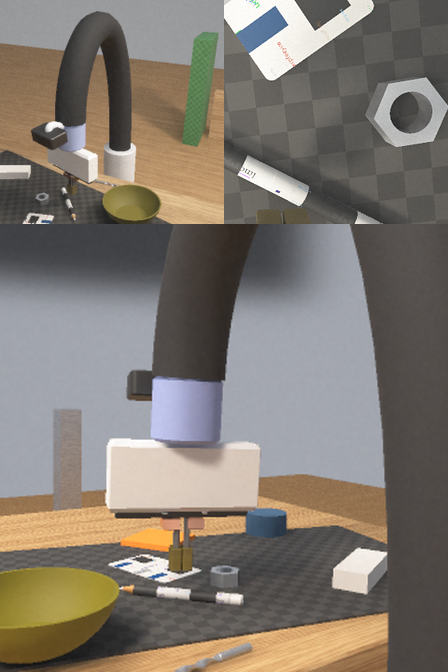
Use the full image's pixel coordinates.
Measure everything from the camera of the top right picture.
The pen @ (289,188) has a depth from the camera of 0.166 m.
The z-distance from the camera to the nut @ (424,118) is 0.175 m.
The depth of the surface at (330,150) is 0.177 m.
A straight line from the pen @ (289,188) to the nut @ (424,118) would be 0.063 m long.
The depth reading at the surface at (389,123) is 0.166 m.
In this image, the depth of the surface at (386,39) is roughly 0.177 m.
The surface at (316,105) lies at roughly 0.174 m from the camera.
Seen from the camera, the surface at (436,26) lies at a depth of 0.180 m.
